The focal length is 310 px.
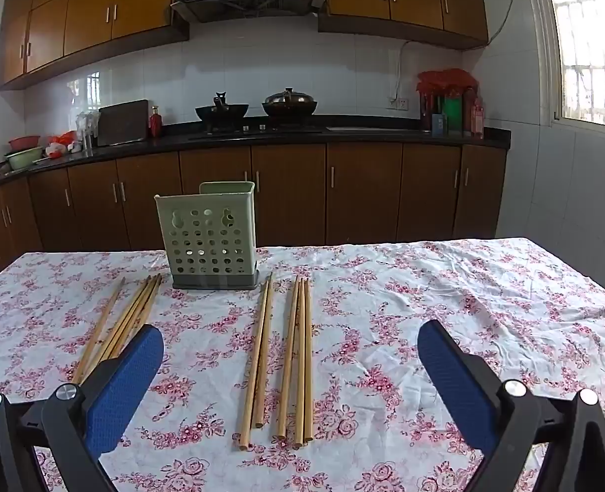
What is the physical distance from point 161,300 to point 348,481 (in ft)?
1.103

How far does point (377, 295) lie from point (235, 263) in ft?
0.664

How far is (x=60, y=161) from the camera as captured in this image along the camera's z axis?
1417 mm

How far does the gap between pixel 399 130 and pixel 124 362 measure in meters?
2.098

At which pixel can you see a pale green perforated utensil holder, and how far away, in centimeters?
(208, 238), 39.7 centimeters

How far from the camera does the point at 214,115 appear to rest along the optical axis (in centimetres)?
152.4

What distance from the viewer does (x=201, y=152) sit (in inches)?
56.49

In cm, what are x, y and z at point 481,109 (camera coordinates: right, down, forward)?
(110.2, -81.8, 150.7)

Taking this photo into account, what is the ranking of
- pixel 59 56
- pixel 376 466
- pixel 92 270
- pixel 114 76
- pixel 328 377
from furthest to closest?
pixel 114 76 → pixel 59 56 → pixel 92 270 → pixel 328 377 → pixel 376 466

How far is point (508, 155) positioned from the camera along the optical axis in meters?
1.543

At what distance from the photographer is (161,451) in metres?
0.190

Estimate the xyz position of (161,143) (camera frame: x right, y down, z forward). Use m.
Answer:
(-0.761, -0.554, 1.476)

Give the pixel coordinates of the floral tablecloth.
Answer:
(416, 312)

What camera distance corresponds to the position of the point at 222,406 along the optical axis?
0.799ft

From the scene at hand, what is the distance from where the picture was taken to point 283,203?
1582 millimetres

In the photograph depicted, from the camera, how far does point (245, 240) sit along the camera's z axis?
402mm

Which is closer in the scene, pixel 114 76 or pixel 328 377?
pixel 328 377

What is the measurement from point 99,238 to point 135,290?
150.2cm

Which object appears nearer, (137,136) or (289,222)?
(289,222)
